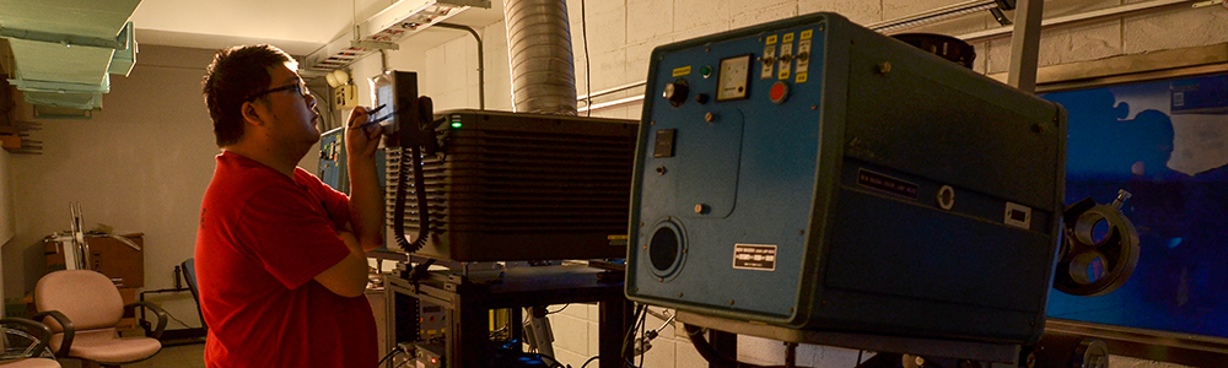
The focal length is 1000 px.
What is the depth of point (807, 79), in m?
1.274
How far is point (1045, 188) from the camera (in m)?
1.507
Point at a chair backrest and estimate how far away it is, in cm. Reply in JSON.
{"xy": [80, 299], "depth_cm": 484.1}
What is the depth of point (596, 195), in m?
1.957
